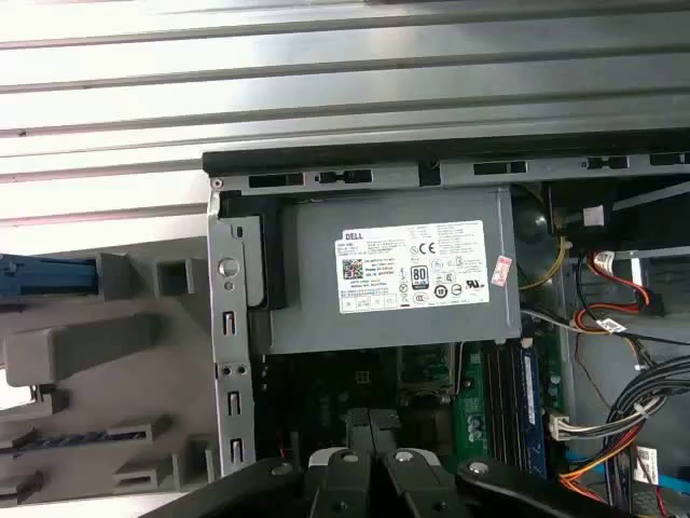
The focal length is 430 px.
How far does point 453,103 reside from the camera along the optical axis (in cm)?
38.9

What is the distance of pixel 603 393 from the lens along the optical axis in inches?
14.91

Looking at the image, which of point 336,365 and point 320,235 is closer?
point 320,235

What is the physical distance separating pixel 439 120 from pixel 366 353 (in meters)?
0.22

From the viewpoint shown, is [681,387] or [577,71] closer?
[681,387]

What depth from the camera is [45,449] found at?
339 mm

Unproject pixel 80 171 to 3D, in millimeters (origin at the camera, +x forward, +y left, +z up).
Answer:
(378, 234, 83)

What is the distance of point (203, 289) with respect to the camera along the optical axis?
1.211ft

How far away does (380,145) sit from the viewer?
21.0 cm

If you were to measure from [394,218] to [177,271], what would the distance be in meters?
0.20

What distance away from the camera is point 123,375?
1.191 feet

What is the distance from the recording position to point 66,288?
11.75 inches

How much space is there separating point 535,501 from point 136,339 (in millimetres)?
322

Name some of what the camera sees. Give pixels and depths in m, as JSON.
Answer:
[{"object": "blue rail", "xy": [43, 274], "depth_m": 0.273}]

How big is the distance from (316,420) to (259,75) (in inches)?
12.04

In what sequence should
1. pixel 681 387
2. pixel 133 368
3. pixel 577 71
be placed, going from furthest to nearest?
pixel 577 71 > pixel 133 368 > pixel 681 387

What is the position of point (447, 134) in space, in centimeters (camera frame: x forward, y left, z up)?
(38.7, -9.6, 11.7)

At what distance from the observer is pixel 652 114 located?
1.285 feet
